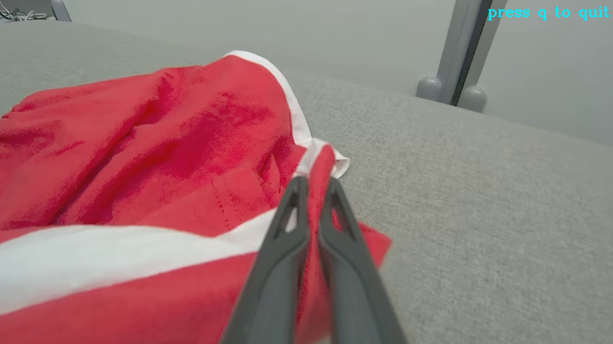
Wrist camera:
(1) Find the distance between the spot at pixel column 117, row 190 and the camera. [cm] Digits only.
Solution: 17.4
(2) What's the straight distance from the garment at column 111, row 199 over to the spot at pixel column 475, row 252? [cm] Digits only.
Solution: 18.3
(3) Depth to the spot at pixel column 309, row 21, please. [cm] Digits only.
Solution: 62.1
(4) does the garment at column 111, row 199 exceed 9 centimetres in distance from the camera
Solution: yes
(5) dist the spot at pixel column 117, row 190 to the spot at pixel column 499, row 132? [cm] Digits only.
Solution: 26.7
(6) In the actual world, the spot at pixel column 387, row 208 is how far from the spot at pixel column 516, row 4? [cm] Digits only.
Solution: 42.8
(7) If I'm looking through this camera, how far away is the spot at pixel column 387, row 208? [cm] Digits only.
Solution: 20.1
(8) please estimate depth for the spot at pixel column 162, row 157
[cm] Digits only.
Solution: 18.5
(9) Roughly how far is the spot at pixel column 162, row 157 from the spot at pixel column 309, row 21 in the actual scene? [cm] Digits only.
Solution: 51.3
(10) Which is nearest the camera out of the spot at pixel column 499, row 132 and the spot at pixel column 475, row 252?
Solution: spot at pixel column 475, row 252
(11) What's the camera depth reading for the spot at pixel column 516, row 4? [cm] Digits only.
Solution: 45.7
